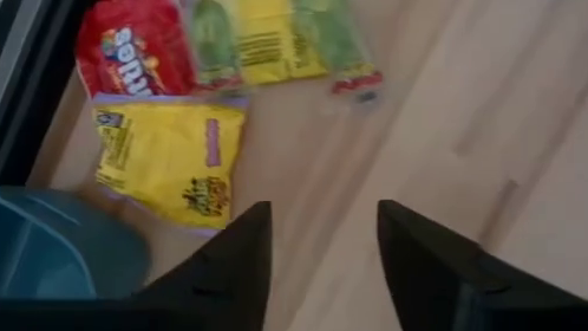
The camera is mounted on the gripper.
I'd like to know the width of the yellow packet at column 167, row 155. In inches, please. Just about 3 in.
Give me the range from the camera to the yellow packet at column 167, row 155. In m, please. That's 0.19 m.
